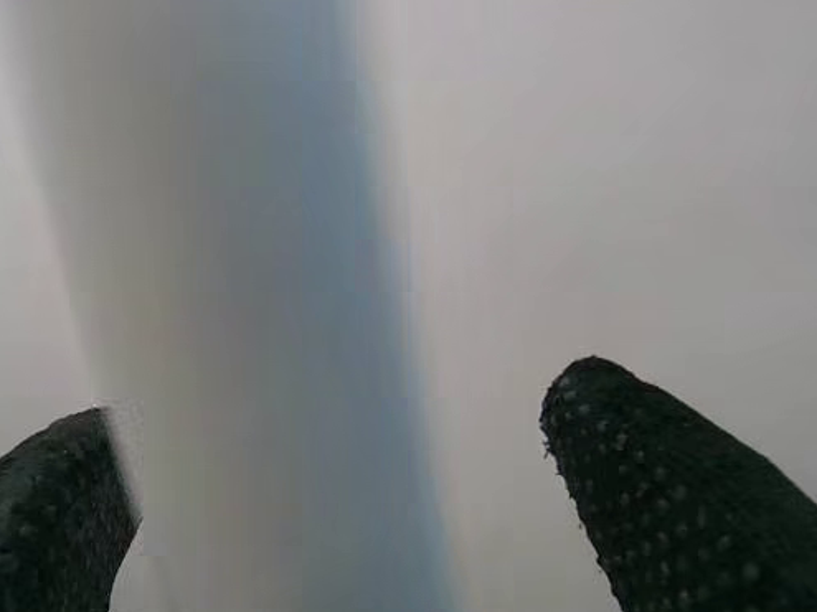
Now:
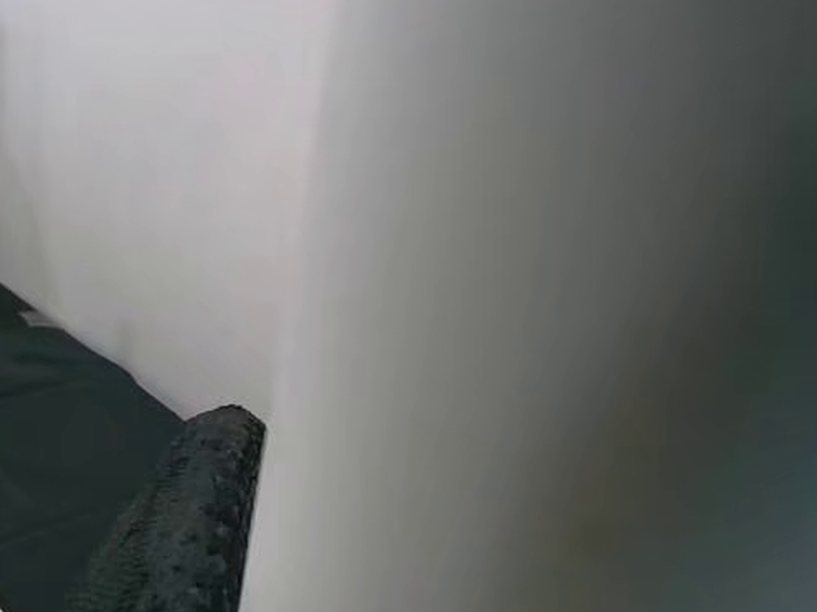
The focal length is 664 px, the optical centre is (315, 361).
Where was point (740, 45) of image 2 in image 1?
out of view
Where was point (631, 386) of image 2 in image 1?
out of view
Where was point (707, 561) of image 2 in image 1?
out of view
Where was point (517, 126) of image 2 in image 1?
out of view
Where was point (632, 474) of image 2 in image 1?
out of view
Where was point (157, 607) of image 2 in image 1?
on the gripper
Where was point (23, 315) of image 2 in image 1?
out of view
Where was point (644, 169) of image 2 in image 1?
out of view
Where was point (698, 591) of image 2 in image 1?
out of view
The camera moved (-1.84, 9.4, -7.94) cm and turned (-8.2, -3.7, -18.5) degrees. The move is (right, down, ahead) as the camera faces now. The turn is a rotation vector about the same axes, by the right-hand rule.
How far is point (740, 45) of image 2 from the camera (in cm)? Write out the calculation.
Match in image 1: out of view, so can't triangulate
Depth ≈ 4.2 cm
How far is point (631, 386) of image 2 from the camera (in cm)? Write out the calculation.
Match in image 1: out of view, so can't triangulate
Depth ≈ 4.6 cm
